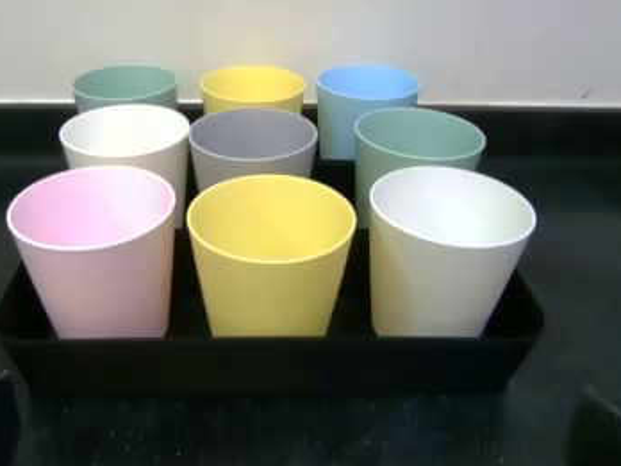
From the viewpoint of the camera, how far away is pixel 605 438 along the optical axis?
0.090 m

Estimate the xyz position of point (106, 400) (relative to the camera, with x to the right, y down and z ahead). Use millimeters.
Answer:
(-101, 83, 278)

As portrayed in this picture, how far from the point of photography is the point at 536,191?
1.581 ft

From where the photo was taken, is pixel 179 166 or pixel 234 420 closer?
pixel 234 420

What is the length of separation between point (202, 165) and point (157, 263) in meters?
0.087

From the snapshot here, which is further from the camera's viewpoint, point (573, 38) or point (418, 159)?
point (573, 38)

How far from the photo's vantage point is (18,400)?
0.898ft

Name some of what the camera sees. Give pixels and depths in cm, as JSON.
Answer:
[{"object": "tray", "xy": [259, 357], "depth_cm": 26.6}, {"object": "white cup", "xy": [450, 249], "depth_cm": 24.9}]

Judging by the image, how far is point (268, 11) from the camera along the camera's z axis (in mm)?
437

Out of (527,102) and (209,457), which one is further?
(527,102)

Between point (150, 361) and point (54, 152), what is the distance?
0.287 m

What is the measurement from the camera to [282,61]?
18.01 inches

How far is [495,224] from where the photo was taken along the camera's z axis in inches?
11.43

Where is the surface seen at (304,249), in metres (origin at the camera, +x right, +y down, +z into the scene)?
(-0.004, 0.008, 0.297)

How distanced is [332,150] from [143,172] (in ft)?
0.590

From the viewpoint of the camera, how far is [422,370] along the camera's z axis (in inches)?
11.10

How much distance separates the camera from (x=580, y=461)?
0.097 meters

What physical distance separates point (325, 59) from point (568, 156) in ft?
0.747
